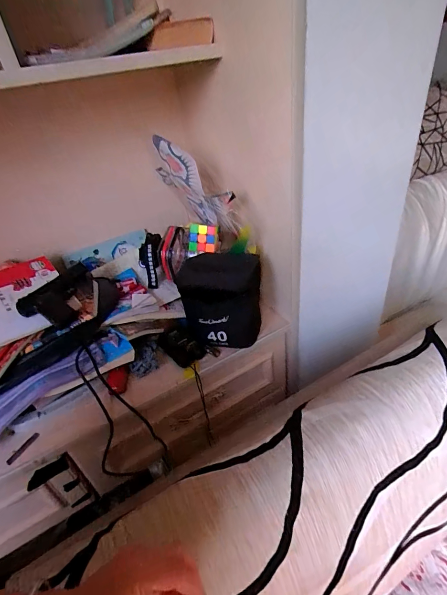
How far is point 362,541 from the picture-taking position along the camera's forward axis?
0.453m

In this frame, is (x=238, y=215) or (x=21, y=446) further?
(x=238, y=215)

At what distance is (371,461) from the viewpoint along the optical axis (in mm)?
452

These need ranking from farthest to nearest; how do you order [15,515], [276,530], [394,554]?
[15,515], [394,554], [276,530]

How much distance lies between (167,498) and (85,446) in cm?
22.2

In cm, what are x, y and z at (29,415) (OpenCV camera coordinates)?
(-33.8, 20.6, 57.6)

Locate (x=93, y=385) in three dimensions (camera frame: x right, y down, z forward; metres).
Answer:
(-0.235, 0.159, 0.598)

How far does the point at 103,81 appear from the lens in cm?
52.7

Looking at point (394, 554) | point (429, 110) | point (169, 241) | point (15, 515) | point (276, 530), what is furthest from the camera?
point (429, 110)

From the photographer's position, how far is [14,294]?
0.627 m

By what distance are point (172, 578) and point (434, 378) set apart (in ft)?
1.460

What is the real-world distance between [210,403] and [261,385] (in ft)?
0.452

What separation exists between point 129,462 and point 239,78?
2.631ft

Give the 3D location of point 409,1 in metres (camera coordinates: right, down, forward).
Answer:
(0.274, -0.438, 0.488)

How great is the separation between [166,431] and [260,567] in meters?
0.311

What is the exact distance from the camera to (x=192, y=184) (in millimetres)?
675

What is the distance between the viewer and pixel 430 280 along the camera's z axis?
3.941 feet

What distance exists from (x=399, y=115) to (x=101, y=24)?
0.533 m

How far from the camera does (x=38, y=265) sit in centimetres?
69.7

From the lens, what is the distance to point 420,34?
531mm

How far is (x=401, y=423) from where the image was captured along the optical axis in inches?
18.57

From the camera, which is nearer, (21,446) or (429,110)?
(21,446)

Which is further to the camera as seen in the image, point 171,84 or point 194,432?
point 194,432
